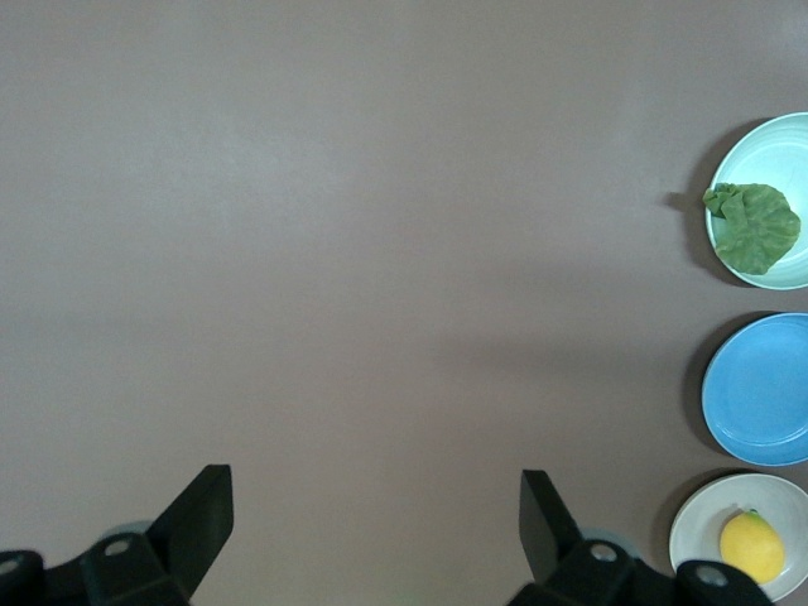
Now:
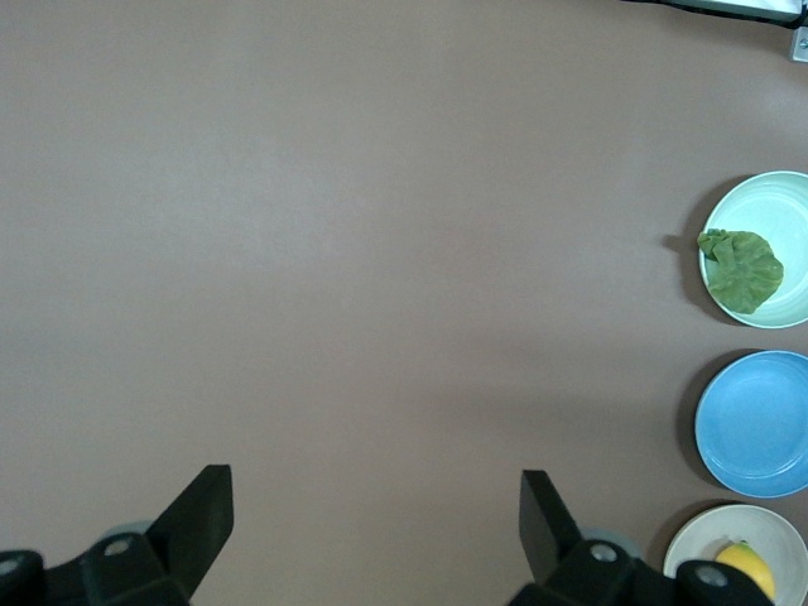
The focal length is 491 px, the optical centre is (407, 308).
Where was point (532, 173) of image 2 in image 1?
[518, 133]
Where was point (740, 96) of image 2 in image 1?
[754, 26]
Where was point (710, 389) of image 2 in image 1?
[718, 356]
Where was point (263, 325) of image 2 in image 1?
[240, 315]
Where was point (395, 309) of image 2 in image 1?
[378, 291]
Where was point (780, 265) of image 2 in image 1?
[797, 219]
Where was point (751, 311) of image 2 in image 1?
[764, 271]
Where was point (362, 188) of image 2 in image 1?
[333, 162]
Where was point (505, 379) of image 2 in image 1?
[498, 357]
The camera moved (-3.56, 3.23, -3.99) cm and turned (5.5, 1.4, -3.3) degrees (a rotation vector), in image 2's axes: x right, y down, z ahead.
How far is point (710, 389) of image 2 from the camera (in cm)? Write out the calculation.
Same point in image 1: (718, 356)
Lens distortion: small
With the camera's turn undone = (718, 356) rotated by (-5.5, -1.4, 3.3) degrees = (702, 421)
Shift in y = 421 - 389 = 32 px
Pixels from centre = 421 - 308 = 113 px
Depth = (focal length × move down - pixels from centre × move ahead) / shift = (491 × 3.23 - 113 × (-3.99)) / 32 = (1585.93 - (-450.87)) / 32 = 2036.8 / 32 = 63.6 cm
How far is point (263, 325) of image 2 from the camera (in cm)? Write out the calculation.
Same point in image 1: (240, 315)
Lens distortion: small
With the camera's turn undone = (240, 315) rotated by (-5.5, -1.4, 3.3) degrees = (224, 352)
Shift in x = 224 - 263 = -39 px
Pixels from centre = 224 - 407 = -183 px
Depth = (focal length × move right - pixels from centre × move ahead) / shift = (491 × (-3.56) - (-183) × (-3.99)) / (-39) = (-1747.96 - 730.17) / (-39) = -2478.13 / (-39) = 63.5 cm
